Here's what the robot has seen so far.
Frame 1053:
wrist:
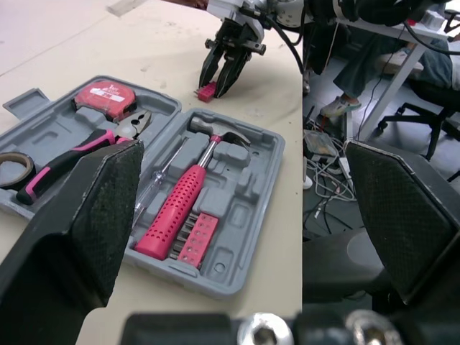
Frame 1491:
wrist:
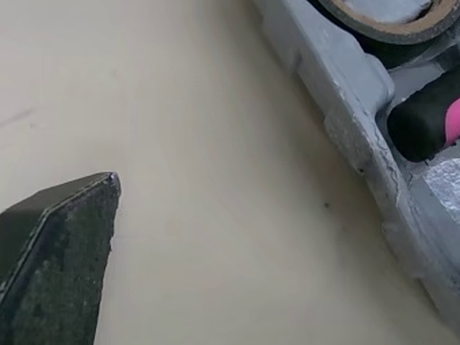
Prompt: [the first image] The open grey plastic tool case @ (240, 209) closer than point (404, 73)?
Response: yes

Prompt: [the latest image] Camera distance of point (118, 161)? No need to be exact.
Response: 12 centimeters

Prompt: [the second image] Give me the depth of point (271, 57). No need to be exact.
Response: 12 centimeters

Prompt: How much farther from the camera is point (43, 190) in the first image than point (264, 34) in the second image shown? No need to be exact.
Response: 11 centimeters

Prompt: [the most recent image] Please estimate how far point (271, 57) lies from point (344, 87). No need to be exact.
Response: 3 centimeters

